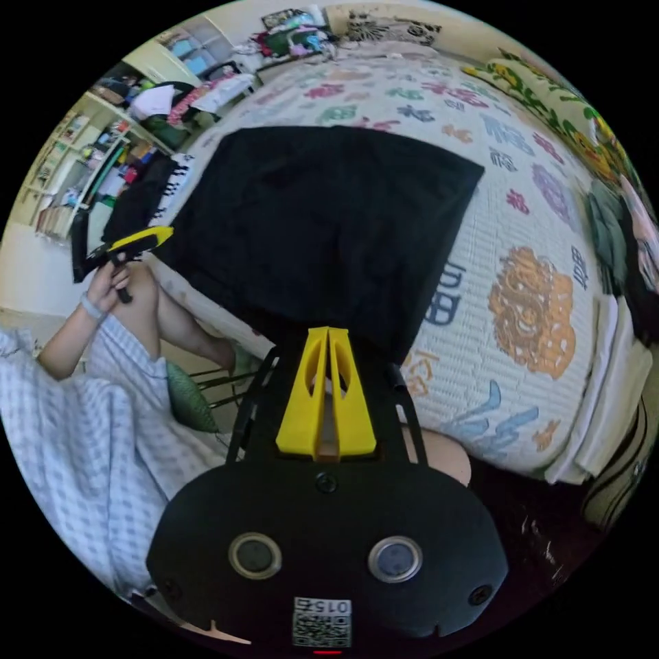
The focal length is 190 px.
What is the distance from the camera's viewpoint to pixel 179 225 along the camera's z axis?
33.4cm

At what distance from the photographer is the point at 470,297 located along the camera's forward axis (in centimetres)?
19.8

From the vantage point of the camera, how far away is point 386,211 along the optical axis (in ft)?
0.743

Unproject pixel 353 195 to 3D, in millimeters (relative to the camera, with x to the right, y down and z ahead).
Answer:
(33, -202, 239)

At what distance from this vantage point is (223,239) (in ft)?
0.974

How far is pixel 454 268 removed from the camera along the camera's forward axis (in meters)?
0.206

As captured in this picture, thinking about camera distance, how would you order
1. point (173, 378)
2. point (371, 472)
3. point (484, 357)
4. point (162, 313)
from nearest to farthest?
point (371, 472), point (484, 357), point (173, 378), point (162, 313)

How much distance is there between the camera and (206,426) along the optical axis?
0.936 feet

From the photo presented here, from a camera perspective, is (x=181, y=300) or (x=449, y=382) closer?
(x=449, y=382)

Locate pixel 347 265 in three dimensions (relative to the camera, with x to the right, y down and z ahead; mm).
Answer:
(21, -87, 235)

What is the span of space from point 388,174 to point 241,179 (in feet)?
0.958

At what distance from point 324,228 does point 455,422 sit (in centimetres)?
31.1

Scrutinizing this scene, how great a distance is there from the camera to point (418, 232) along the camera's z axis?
21.6 centimetres

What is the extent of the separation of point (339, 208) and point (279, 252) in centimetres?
11.0

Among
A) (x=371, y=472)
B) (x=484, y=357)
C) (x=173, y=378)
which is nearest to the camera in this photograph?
(x=371, y=472)

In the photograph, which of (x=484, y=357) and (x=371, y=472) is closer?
(x=371, y=472)

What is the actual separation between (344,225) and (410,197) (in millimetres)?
105

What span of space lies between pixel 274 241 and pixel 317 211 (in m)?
0.080

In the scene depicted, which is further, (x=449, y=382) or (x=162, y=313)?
(x=162, y=313)

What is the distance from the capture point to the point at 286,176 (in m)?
0.271

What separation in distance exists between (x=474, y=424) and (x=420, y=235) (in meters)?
0.252

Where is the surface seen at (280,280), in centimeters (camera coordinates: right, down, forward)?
(-7.2, -7.6, 26.2)

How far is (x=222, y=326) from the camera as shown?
0.312 m
